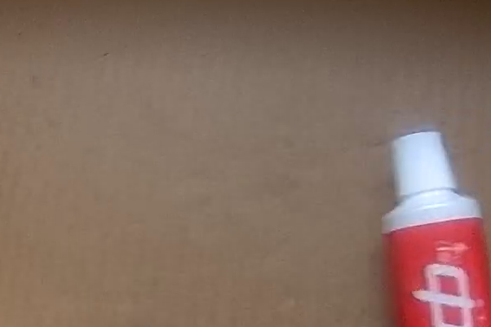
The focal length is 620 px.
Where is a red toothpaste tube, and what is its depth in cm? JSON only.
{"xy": [438, 268], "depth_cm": 14.8}
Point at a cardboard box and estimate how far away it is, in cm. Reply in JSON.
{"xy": [67, 18], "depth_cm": 22.6}
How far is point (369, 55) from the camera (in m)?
0.207
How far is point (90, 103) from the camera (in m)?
0.216
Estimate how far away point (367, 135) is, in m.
0.200
